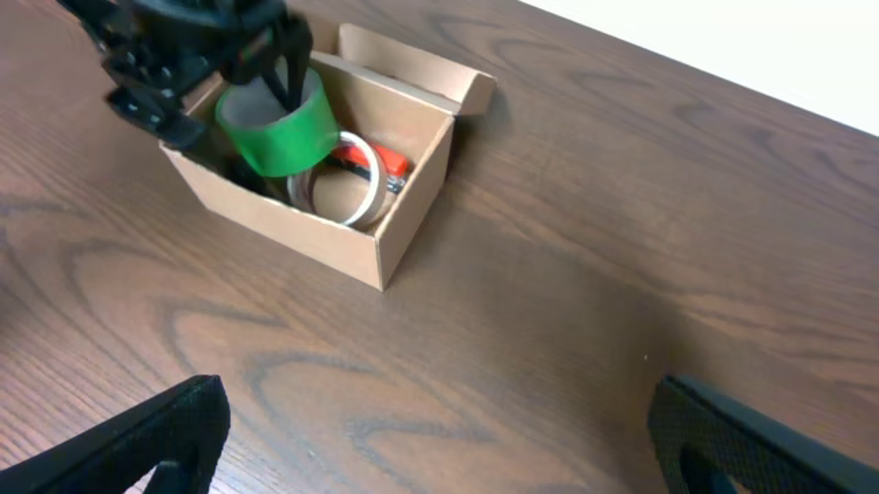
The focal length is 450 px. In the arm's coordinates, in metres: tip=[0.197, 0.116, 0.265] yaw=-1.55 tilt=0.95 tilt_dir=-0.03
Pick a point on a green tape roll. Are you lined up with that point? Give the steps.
Green tape roll: pixel (282, 142)
Going straight down, the gripper lands at: (413, 471)
Error right in the picture: about -0.107 m
Error up in the picture: about 0.218 m
Picture right, in the arm's axes = (cos(yaw), sin(yaw)) = (cos(-1.55), sin(-1.55)) = (0.021, -1.000)
Picture up, in the arm's axes = (-sin(yaw), cos(yaw)) = (1.000, 0.021)
Move = error right * picture right + error up * picture up = -0.107 * (0.021, -1.000) + 0.218 * (1.000, 0.021) = (0.216, 0.112) m
Goal = tip + move = (0.197, 0.116) + (0.216, 0.112) = (0.413, 0.228) m
Distance to move = sqrt(0.216^2 + 0.112^2) = 0.243 m
Lined up (within 0.02 m)? 0.243 >= 0.02, so no
